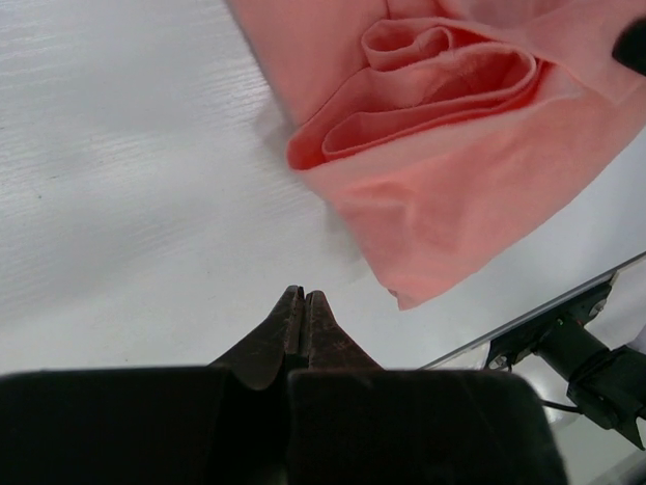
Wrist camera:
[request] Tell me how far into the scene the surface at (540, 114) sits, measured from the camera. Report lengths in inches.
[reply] 6.4 inches.
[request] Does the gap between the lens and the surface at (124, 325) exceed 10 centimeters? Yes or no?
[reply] Yes.
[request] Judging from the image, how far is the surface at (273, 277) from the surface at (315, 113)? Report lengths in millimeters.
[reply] 110 millimeters.
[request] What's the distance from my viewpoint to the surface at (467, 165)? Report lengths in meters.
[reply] 0.189 meters.
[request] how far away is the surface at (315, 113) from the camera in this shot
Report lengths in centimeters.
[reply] 19.4 centimeters.
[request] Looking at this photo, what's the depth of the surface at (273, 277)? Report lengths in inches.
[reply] 10.2 inches.
